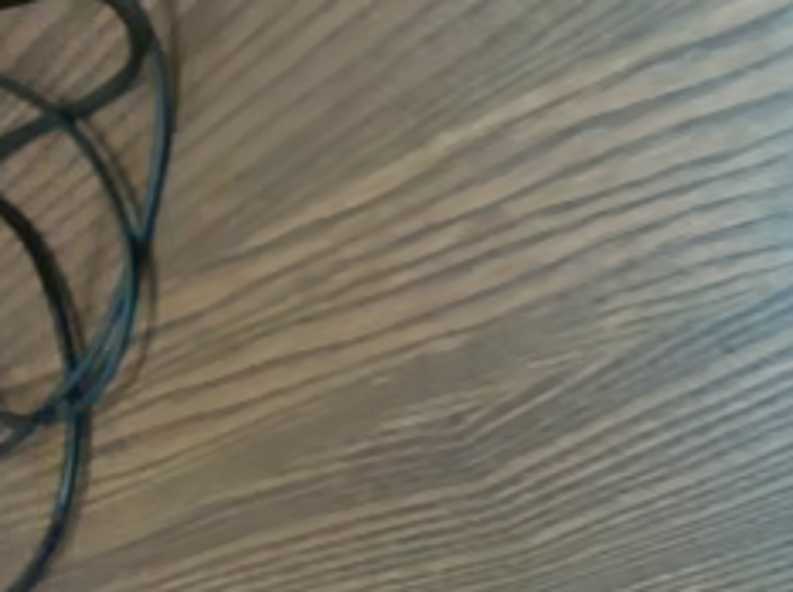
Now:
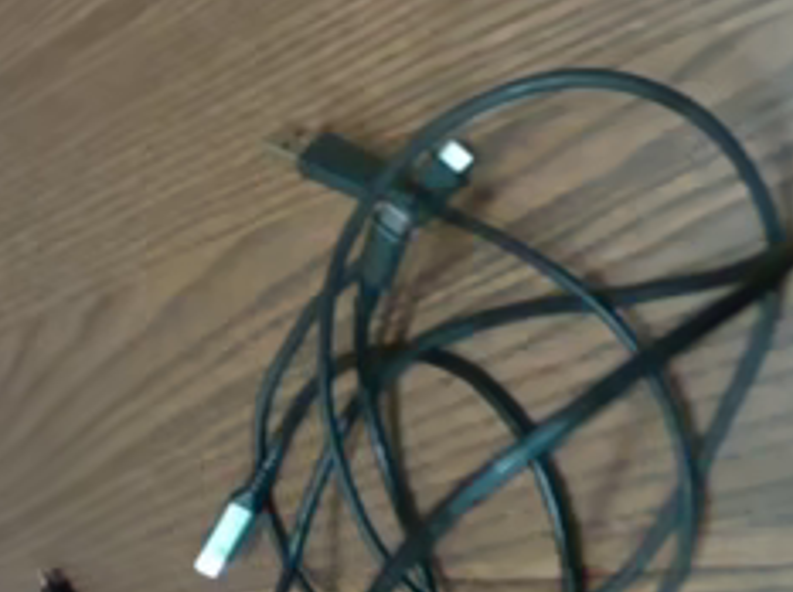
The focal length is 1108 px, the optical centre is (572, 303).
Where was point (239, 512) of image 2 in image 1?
out of view
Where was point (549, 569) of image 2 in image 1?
[59, 356]
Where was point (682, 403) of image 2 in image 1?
[129, 190]
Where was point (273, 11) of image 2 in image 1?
out of view
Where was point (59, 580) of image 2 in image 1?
out of view
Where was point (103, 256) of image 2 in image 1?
out of view
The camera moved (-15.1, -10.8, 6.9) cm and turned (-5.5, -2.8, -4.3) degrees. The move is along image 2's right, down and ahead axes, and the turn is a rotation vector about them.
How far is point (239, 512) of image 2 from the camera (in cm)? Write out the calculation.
In image 1: out of view, so can't triangulate
Depth ≈ 37.1 cm
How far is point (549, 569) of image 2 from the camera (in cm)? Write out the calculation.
In image 1: (59, 356)
Lens distortion: small
Without the rotation = (59, 356) rotated by (5.5, 2.8, 4.3) degrees = (124, 214)
Disparity in x = 124 - 549 = -425 px
Pixels from centre = 124 - 572 = -448 px
Depth = (focal length × move right - pixels from centre × move ahead) / disparity = (1108 × (-15.1) - (-448) × 6.9) / (-425) = (-16730.8 - (-3091.2)) / (-425) = -13639.6 / (-425) = 32.1 cm
